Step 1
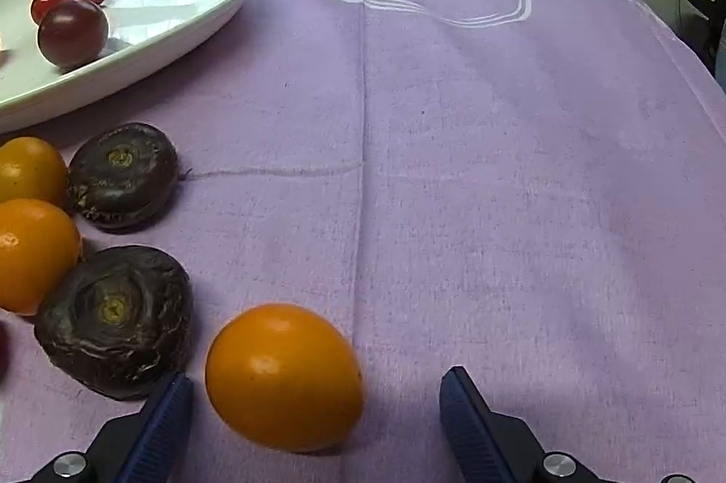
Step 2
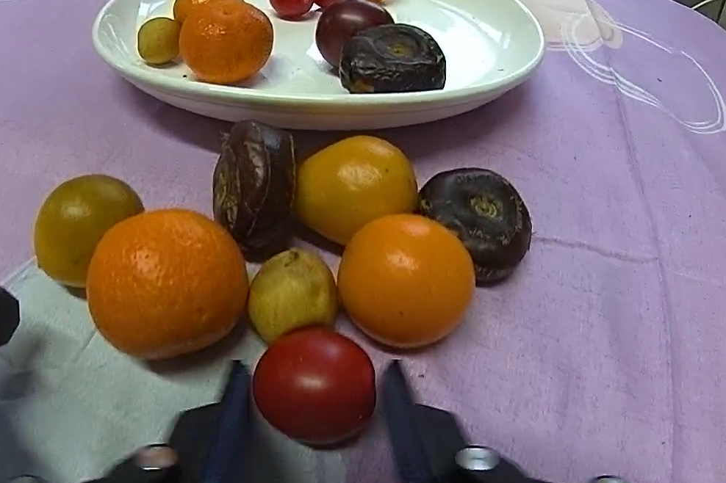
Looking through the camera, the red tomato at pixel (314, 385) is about 103 millimeters away.
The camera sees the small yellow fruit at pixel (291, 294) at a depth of 118 millimeters.
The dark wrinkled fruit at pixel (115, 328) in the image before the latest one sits 108 millimeters from the camera.
